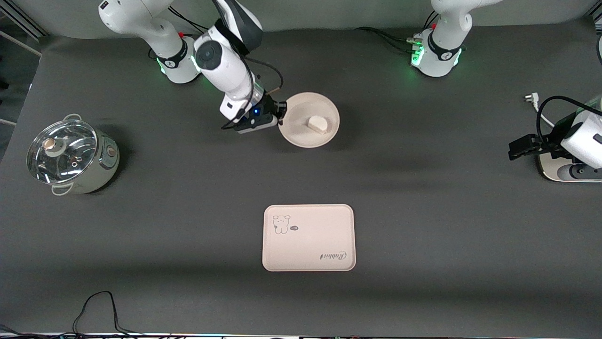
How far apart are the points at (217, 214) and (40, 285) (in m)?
0.616
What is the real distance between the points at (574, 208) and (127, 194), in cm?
154.2
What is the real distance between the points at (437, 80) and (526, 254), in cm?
69.1
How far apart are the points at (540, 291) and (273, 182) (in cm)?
90.7
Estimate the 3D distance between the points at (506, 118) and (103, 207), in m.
1.510
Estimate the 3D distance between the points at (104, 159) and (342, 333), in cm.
97.1
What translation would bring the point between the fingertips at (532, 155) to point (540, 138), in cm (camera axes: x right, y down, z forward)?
-5.5, -2.8, -9.4
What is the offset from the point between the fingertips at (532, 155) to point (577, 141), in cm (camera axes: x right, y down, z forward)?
-7.9, -1.4, -19.9
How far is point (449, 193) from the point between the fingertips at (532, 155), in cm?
39.5
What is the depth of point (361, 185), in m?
1.083
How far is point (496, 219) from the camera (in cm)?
101.7
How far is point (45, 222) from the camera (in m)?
1.090
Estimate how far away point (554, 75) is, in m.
1.200
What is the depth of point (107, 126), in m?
1.214
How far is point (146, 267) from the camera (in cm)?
101.5
